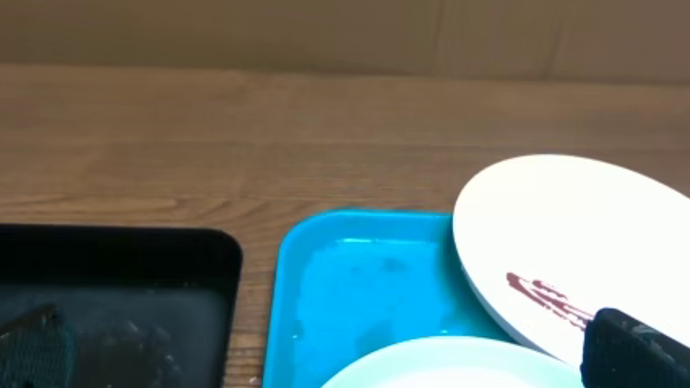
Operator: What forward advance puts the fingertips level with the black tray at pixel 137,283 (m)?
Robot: 0.175 m.
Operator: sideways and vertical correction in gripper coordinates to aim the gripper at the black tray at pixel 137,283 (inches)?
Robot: 4.5 in left, 5.5 in down.
